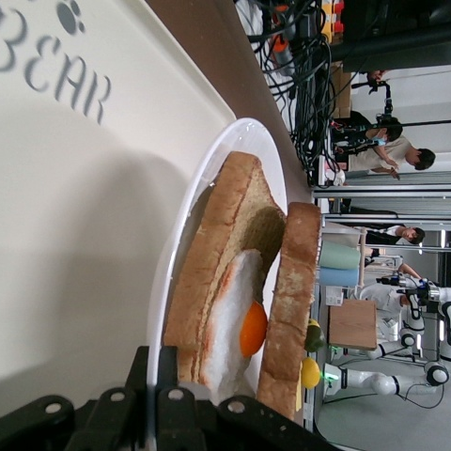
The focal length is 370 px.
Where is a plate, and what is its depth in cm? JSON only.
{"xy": [245, 135], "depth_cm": 20.5}
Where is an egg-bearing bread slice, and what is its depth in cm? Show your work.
Position in the image: (289, 314)
Endpoints: (271, 307), (308, 313)
Size in pixels = √((308 − 271)² + (313 − 307)²) = 37 px
Physical size ≈ 1.7 cm
Distance = focal length × physical size / size in pixels = 370 × 1.7 / 37 = 17.0 cm
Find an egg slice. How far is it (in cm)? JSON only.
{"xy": [237, 321], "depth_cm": 19.1}
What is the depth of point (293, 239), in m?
0.186
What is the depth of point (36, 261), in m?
0.162
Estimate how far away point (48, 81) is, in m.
0.165
